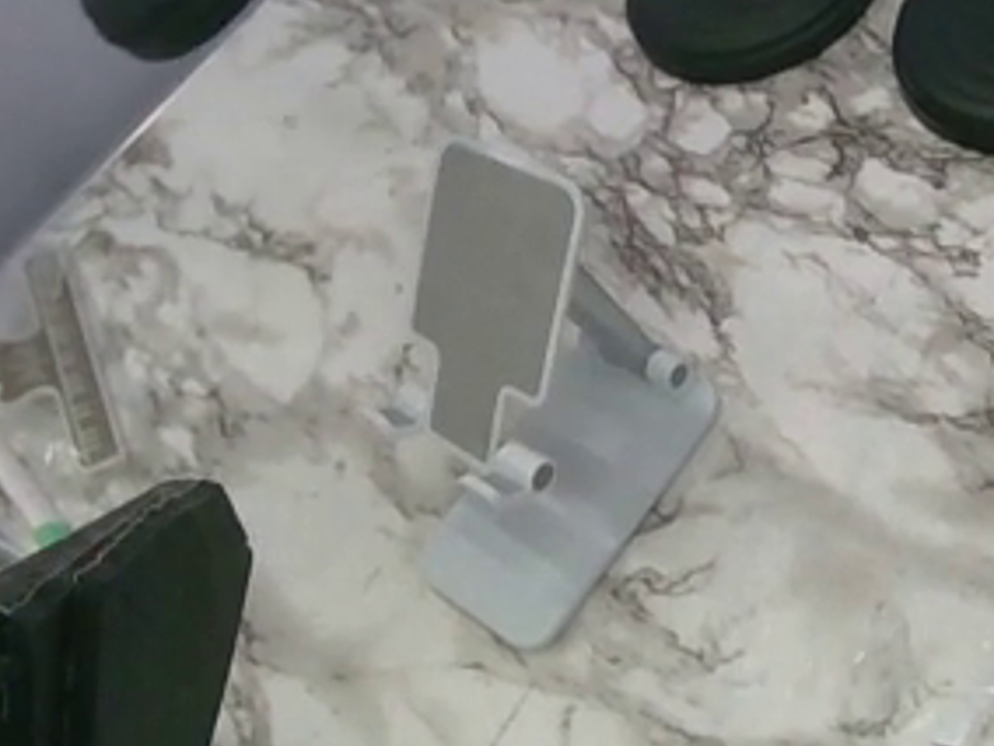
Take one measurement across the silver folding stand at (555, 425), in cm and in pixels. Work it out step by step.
Actual span: about 10.1 cm
Opposite edges: (414, 322), (656, 500)
Apparent span = sqrt((656 - 414)^2 + (500 - 322)^2) = 300 px
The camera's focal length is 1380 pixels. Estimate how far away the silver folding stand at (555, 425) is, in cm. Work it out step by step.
Distance from the camera = focal length * actual span / apparent span = 1380 * 10.1 / 300 = 46.5 cm
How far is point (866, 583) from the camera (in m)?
0.423
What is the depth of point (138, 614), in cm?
12.1
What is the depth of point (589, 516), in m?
0.462
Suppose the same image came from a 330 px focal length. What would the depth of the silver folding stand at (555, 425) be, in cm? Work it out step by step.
Distance from the camera = focal length * actual span / apparent span = 330 * 10.1 / 300 = 11.1 cm
